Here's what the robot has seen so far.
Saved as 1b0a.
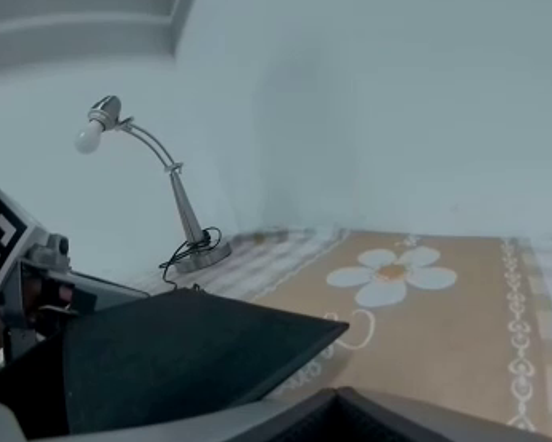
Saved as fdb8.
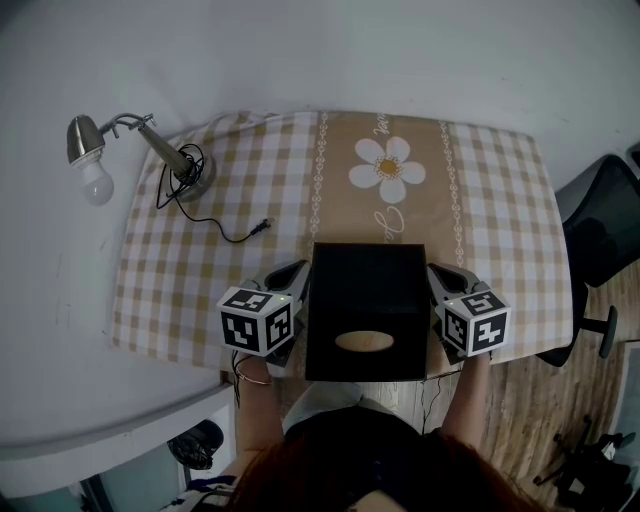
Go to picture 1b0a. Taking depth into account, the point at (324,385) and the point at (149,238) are 77 cm apart.
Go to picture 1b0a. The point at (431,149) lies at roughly 37 cm from the camera.
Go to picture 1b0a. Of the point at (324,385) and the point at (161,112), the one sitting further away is the point at (161,112).
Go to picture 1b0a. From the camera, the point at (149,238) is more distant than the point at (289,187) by 15 cm.
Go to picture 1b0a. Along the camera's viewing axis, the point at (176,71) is 85 cm out.
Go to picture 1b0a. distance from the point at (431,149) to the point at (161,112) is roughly 85 cm
